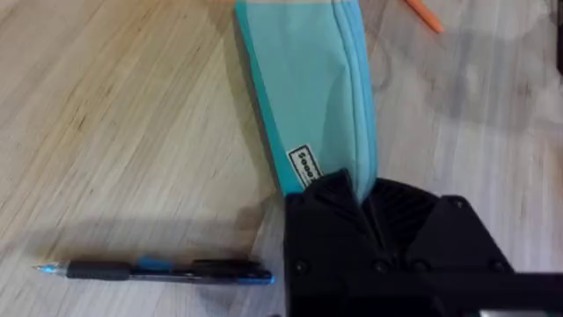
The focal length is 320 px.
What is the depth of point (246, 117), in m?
0.269
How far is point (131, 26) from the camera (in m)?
0.264
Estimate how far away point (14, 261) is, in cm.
19.4
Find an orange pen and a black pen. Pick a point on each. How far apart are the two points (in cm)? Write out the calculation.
Orange pen: at (431, 18), depth ≈ 36.6 cm
Black pen: at (241, 272), depth ≈ 22.1 cm
Offset across the image ≈ 31.2 cm
Depth offset = 36.6 - 22.1 = 14.5 cm
Distance = √(offset across the image² + depth offset²) = √(31.2² + 14.5²) = 34.4 cm
